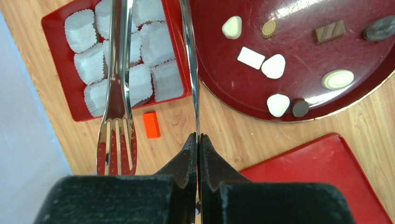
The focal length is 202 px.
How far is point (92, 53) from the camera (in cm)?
39.0
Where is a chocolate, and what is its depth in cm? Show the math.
Pixel: (273, 66)
Endpoints: (267, 59), (282, 74)
Apparent size = √((282 - 267)² + (74 - 59)²) = 21 px
Real size ≈ 3.0 cm
Distance from the camera = focal length · real size / apparent size = 202 · 3.0 / 21 = 28.9 cm
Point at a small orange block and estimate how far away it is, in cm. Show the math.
Pixel: (151, 124)
Endpoints: (148, 112), (154, 138)
Apparent size = √((154 - 148)² + (138 - 112)²) = 27 px
Real size ≈ 5.2 cm
Distance from the camera = focal length · real size / apparent size = 202 · 5.2 / 27 = 38.9 cm
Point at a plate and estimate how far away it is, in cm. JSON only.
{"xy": [232, 84], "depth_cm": 33.3}
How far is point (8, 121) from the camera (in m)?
0.437
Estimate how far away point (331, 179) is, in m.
0.316
